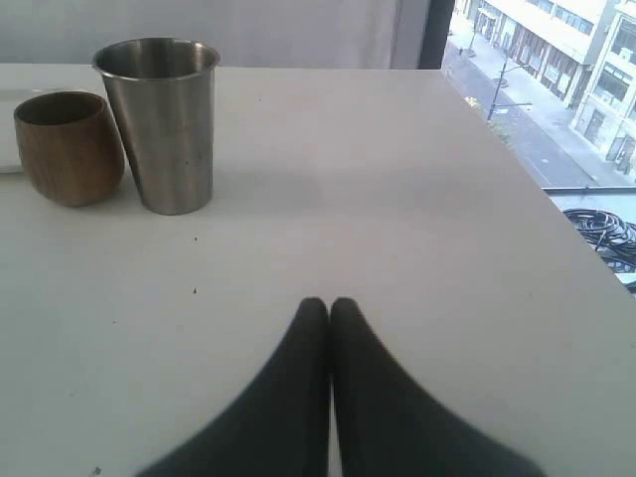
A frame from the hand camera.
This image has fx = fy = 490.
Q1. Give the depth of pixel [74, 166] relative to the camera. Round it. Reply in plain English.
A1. Pixel [74, 166] appears at a camera distance of 38 centimetres.

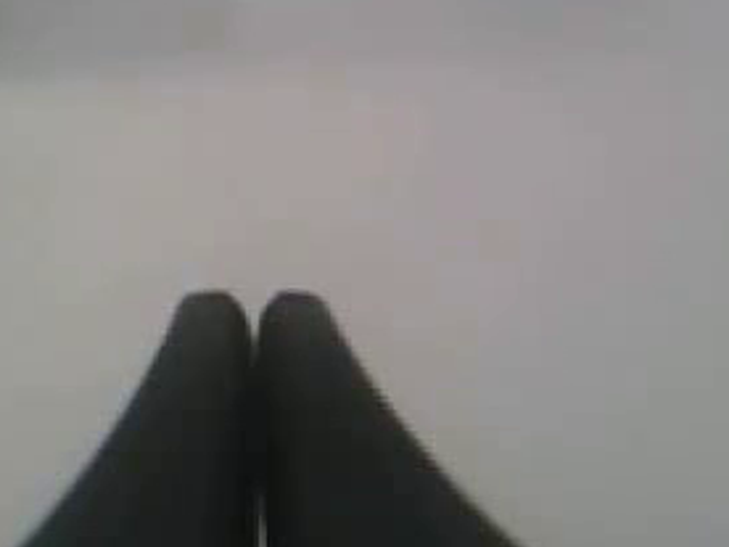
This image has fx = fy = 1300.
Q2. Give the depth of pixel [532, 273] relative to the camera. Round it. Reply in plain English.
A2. Pixel [532, 273] appears at a camera distance of 37 centimetres.

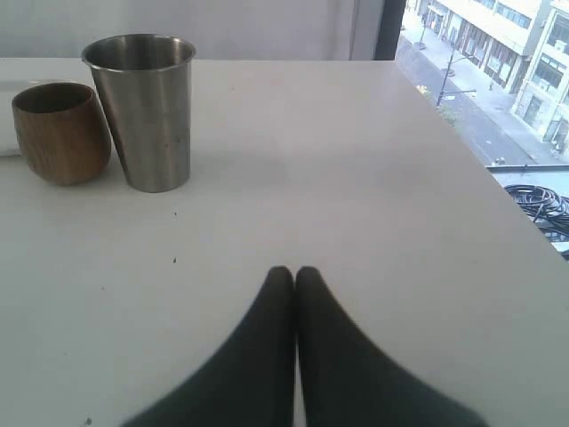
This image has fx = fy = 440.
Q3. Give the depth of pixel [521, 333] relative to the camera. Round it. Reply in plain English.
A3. Pixel [521, 333] appears at a camera distance of 31 centimetres.

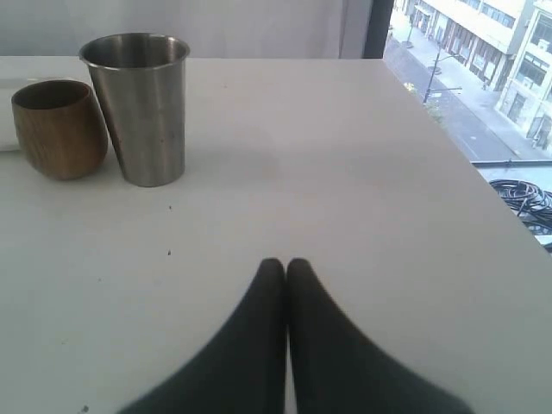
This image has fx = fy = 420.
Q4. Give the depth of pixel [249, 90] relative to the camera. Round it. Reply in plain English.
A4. Pixel [249, 90] appears at a camera distance of 63 centimetres.

